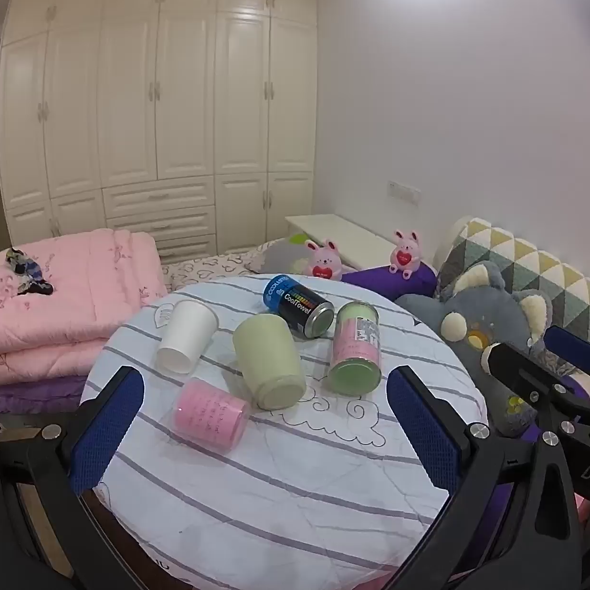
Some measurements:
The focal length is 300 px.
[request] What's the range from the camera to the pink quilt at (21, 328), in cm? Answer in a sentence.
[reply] The depth of the pink quilt at (21, 328) is 64.7 centimetres.
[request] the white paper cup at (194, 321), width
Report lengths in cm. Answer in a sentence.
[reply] In reality, the white paper cup at (194, 321) is 5.8 centimetres wide.
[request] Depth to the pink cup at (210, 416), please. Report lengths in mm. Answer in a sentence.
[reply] Relative to the camera, the pink cup at (210, 416) sits at a depth of 262 millimetres.
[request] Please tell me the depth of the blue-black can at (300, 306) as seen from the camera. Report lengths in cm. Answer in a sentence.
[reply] The blue-black can at (300, 306) is at a depth of 44.0 centimetres.
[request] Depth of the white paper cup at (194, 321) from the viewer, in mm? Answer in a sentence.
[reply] Along the camera's viewing axis, the white paper cup at (194, 321) is 387 millimetres out.
